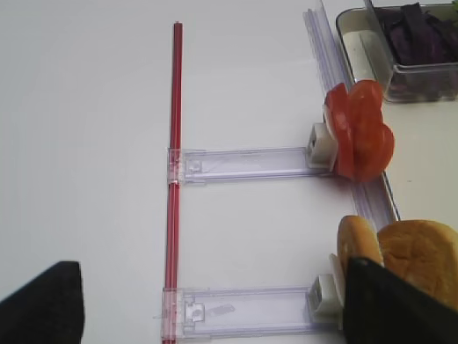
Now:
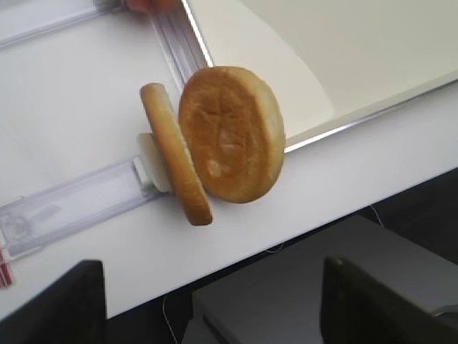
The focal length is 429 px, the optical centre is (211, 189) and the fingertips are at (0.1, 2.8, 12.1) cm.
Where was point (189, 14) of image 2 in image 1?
[387, 185]
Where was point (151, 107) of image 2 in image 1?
[356, 226]
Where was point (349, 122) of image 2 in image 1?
out of view
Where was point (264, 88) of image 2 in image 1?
out of view
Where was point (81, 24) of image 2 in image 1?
[291, 178]
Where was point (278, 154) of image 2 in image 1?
out of view
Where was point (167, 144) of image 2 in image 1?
[366, 255]
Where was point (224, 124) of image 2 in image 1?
[413, 268]
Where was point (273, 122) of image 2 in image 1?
out of view
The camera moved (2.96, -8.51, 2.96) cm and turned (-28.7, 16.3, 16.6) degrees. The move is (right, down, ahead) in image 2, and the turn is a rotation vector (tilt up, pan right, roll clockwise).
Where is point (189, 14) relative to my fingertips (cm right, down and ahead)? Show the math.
Same point in image 1: (387, 185)
Lens distortion: small
Corrected for the turn = (387, 185) rotated by (28.7, -16.3, -16.6) degrees = (230, -80)
Shift in y = -80 - 14 = -94 px
Pixels from centre = -80 - 189 = -269 px
Depth = (focal length * move down - pixels from centre * move ahead) / shift = (429 * (-8.51) - (-269) * 2.96) / (-94) = (-3650.79 - (-796.24)) / (-94) = -2854.55 / (-94) = 30.4 cm
Right of the camera = (x - centre x) * depth / focal length = (189 - 211) * 30.4 / 429 = -1.6 cm
Down from the camera = (y - centre y) * depth / focal length = (14 - 189) * 30.4 / 429 = -12.4 cm
From the fingertips = (right, down, depth) - fingertips = (-1.6, -12.4, 30.4) - (0.1, 2.8, 12.1) = (-1.7, -15.2, 18.3) cm
Between the fingers? no
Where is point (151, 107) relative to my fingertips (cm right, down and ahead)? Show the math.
Same point in image 1: (356, 226)
Lens distortion: small
Corrected for the turn = (356, 226) rotated by (28.7, -16.3, -16.6) degrees = (208, -23)
Shift in y = -23 - 107 = -130 px
Pixels from centre = -23 - 189 = -212 px
Depth = (focal length * move down - pixels from centre * move ahead) / shift = (429 * (-8.51) - (-212) * 2.96) / (-130) = (-3650.79 - (-627.52)) / (-130) = -3023.27 / (-130) = 23.3 cm
Right of the camera = (x - centre x) * depth / focal length = (151 - 211) * 23.3 / 429 = -3.3 cm
Down from the camera = (y - centre y) * depth / focal length = (107 - 189) * 23.3 / 429 = -4.5 cm
From the fingertips = (right, down, depth) - fingertips = (-3.3, -4.5, 23.3) - (0.1, 2.8, 12.1) = (-3.4, -7.3, 11.2) cm
Between the fingers? no
